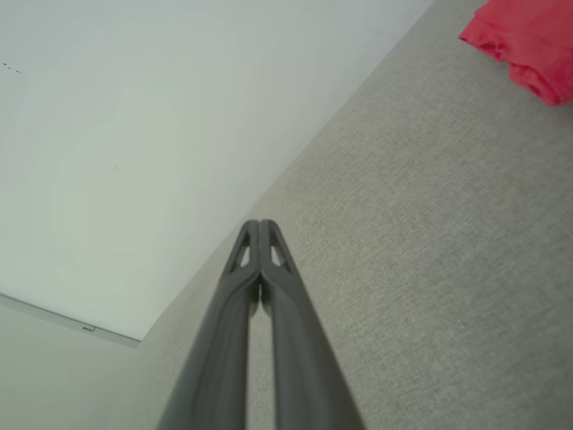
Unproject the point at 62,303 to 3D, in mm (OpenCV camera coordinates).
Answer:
(-728, 289, 876)

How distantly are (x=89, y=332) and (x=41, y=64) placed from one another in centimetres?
88.3

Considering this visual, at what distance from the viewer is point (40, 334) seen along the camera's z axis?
0.882 m

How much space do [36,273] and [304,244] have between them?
930 millimetres

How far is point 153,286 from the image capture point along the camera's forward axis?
868 mm

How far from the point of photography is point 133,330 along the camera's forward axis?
0.994 meters

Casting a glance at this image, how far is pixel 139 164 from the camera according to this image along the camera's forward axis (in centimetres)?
64.0

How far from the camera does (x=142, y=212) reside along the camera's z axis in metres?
0.714

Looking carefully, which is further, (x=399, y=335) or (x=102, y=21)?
(x=102, y=21)

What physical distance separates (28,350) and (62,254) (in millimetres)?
376

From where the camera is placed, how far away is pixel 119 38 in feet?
1.651

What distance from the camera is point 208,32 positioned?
1.689 feet

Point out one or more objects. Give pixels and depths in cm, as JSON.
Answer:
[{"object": "garment", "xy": [556, 42], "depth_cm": 14.5}]

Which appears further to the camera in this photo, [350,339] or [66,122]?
[66,122]

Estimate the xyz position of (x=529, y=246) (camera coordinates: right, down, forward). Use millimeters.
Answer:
(118, 15, 152)

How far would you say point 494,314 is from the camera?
0.150m

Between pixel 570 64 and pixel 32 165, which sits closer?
pixel 570 64

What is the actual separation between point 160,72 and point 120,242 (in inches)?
18.37
